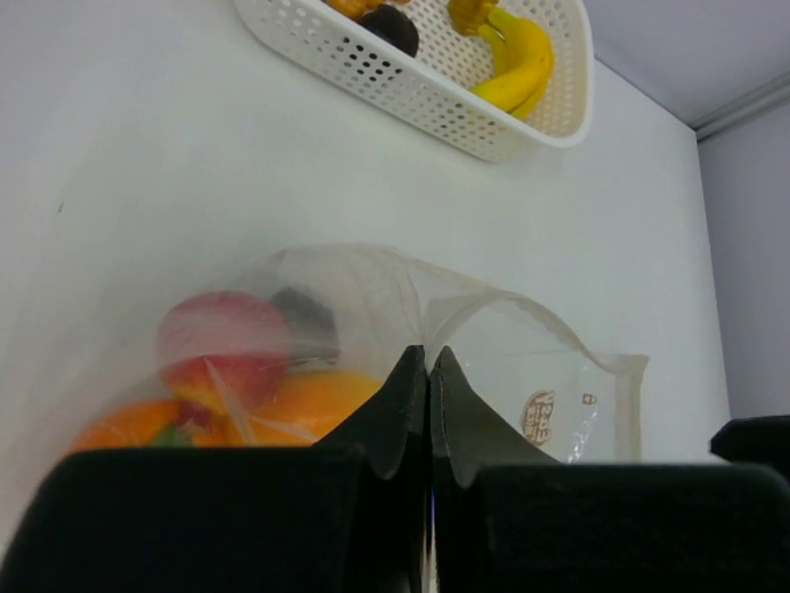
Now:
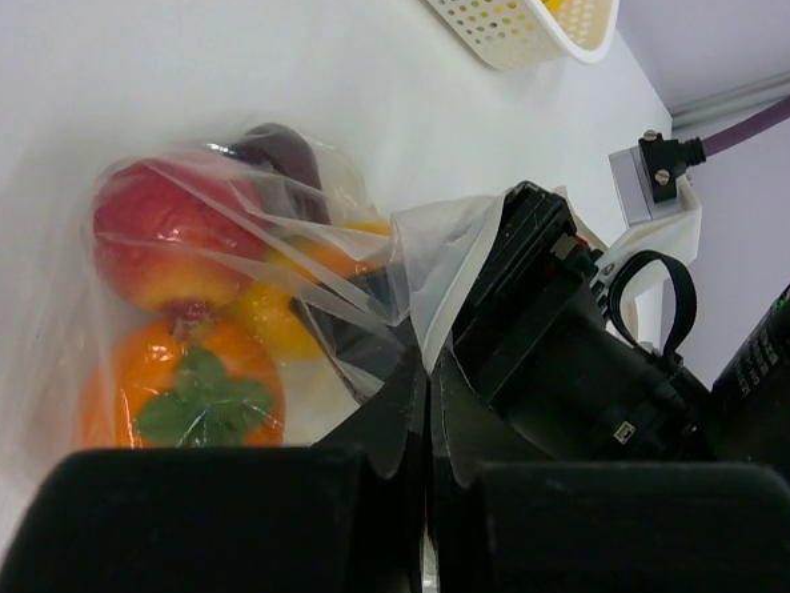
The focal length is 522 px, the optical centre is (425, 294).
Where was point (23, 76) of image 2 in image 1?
[148, 301]
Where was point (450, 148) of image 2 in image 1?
[467, 244]
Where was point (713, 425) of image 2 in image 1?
moved
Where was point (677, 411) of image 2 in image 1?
moved
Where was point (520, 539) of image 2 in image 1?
on the gripper
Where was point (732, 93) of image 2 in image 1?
[751, 98]
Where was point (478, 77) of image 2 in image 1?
[482, 174]
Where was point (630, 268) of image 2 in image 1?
moved
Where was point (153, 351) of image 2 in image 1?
hidden
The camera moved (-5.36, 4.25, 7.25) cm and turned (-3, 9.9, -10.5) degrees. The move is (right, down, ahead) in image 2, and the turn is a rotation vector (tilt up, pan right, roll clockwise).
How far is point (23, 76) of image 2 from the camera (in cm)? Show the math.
In image 1: (148, 301)
Lens distortion: small
With the camera's turn undone = (148, 301) rotated by (3, -9.9, 10.5) degrees = (25, 207)
Parallax in y = 207 − 76 = 131 px
Pixels from centre = 207 − 294 = -87 px
Depth = (focal length × move down − pixels from centre × move ahead) ÷ parallax = (522 × 4.25 − (-87) × 7.25) ÷ 131 = (2218.5 − (-630.75)) ÷ 131 = 2849.25 ÷ 131 = 21.8 cm
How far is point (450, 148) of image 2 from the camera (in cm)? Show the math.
In image 1: (467, 244)
Lens distortion: small
With the camera's turn undone = (467, 244) rotated by (3, -9.9, 10.5) degrees = (388, 217)
Parallax in y = 217 − 148 = 69 px
Pixels from centre = 217 − 294 = -77 px
Depth = (focal length × move down − pixels from centre × move ahead) ÷ parallax = (522 × 4.25 − (-77) × 7.25) ÷ 69 = (2218.5 − (-558.25)) ÷ 69 = 2776.75 ÷ 69 = 40.2 cm
